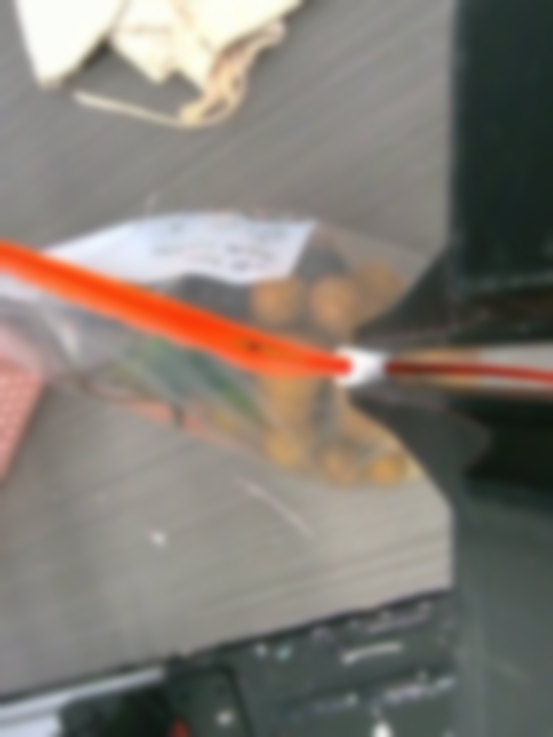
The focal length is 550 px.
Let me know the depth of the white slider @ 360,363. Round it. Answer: 0.14 m
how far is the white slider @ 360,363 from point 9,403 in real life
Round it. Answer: 0.45 m
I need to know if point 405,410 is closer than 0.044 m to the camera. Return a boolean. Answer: false
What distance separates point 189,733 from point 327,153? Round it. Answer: 0.49 m
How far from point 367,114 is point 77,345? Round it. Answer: 0.30 m
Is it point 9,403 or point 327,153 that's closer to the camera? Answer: point 327,153
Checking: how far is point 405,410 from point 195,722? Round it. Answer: 0.47 m
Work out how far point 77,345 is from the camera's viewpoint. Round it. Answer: 0.21 m
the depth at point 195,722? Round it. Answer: 0.46 m
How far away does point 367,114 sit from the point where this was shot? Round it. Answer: 0.40 m
